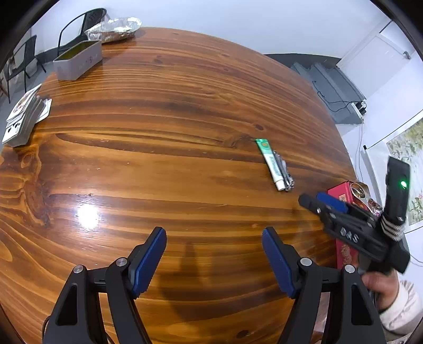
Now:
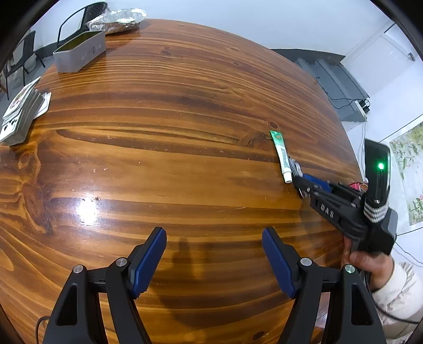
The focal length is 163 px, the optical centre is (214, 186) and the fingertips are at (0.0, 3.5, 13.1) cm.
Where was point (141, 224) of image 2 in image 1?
[127, 218]
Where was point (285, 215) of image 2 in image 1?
[267, 213]
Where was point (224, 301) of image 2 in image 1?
[208, 295]
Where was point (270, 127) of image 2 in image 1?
[255, 129]
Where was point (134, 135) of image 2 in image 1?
[124, 139]
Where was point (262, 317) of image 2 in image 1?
[246, 314]
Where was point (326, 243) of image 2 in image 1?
[317, 242]
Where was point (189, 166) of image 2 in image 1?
[173, 166]
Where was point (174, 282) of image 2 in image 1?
[161, 275]
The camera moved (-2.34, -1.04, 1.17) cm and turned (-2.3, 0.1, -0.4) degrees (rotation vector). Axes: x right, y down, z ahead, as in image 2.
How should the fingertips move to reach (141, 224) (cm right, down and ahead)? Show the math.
Same point in image 1: (127, 218)
Lens distortion: too large to triangulate
Estimated depth ≈ 15.2 cm
Right of the camera ≈ -7.4 cm
Down from the camera ≈ 3.9 cm
From the fingertips = (right, down, depth) - fingertips = (-7.4, 3.9, 15.2) - (0.0, 3.5, 13.1) = (-7.4, 0.4, 2.1) cm
Between the fingers? no
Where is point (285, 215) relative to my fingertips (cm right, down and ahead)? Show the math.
Same point in image 1: (267, 213)
Lens distortion: too large to triangulate
Estimated depth ≈ 21.6 cm
Right of the camera ≈ 10.2 cm
Down from the camera ≈ 4.2 cm
From the fingertips = (right, down, depth) - fingertips = (10.2, 4.2, 21.6) - (0.0, 3.5, 13.1) = (10.2, 0.7, 8.5) cm
Between the fingers? no
